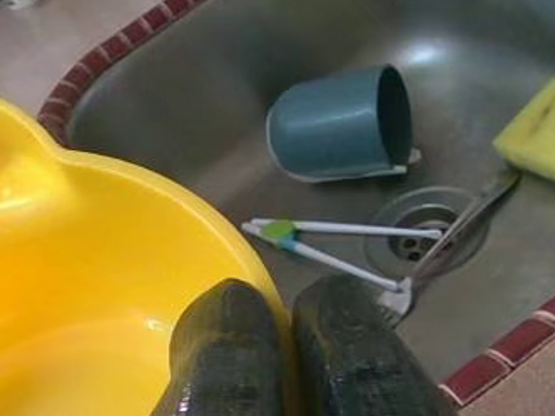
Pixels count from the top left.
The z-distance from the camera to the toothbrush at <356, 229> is 19.1 in.
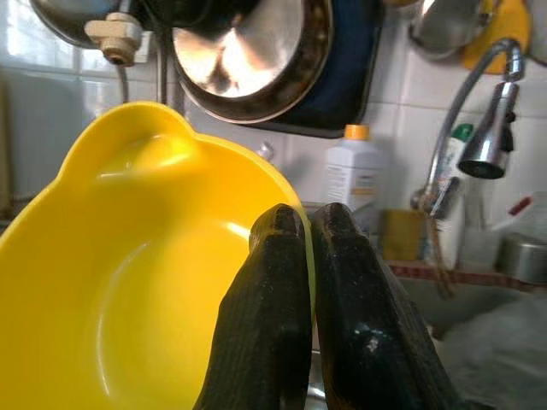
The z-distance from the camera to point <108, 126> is 5.5 in.
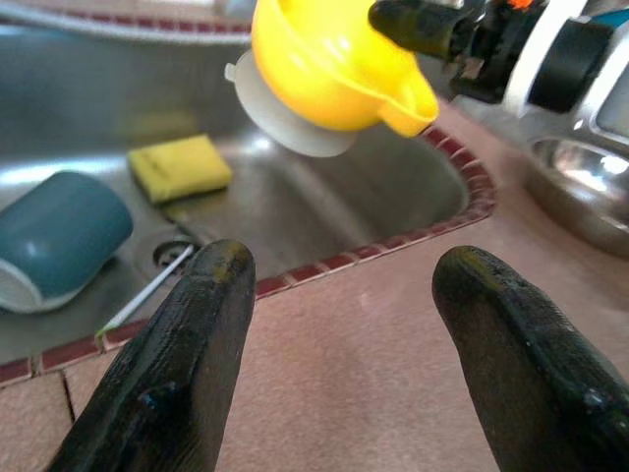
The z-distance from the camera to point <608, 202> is 13.2 in.
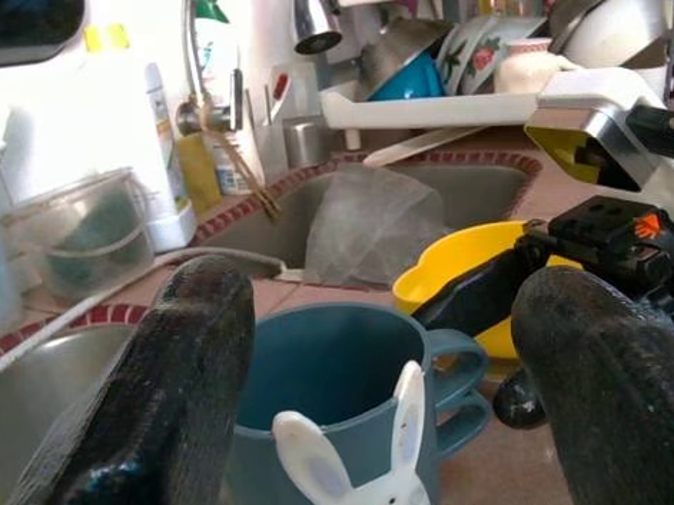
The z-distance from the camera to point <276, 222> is 30.2 in.
